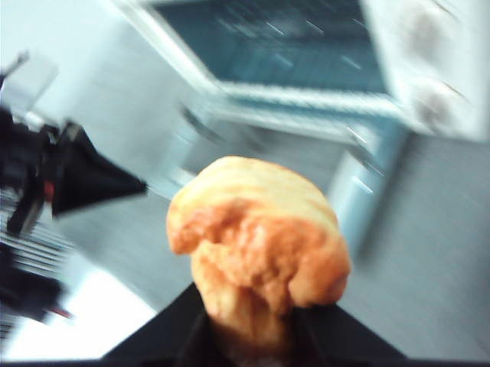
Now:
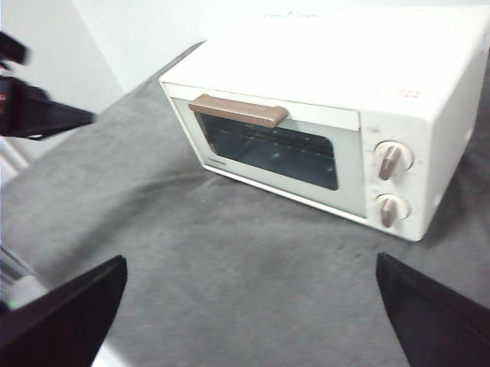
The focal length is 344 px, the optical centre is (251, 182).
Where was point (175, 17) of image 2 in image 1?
out of view
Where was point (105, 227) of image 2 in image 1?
hidden
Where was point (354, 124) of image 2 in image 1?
out of view
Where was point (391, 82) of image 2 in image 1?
out of view
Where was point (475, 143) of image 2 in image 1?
out of view
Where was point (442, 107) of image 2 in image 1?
out of view
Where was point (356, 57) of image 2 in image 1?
out of view
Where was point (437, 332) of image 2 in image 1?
on the gripper
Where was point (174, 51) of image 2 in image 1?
out of view
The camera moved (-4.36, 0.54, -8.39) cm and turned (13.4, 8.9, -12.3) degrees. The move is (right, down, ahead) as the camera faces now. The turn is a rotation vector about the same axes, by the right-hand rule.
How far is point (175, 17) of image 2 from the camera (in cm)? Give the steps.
In image 1: out of view, so can't triangulate
Estimated depth ≈ 105.6 cm
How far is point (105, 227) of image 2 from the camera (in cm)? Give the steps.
In image 1: hidden, so can't triangulate
Estimated depth ≈ 60.1 cm
